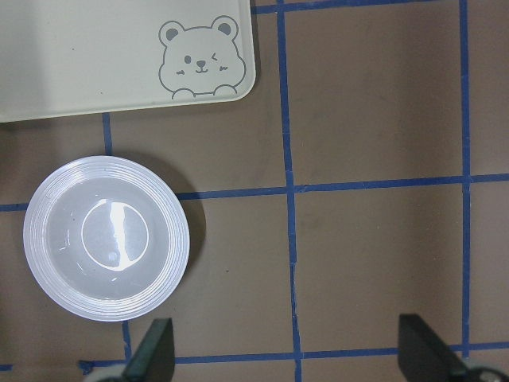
[request] What distance lies between the plate located at (106,231) and the tips of the gripper? Roughly is fine. Write numbers in words.
[reply] four hundred eighteen millimetres
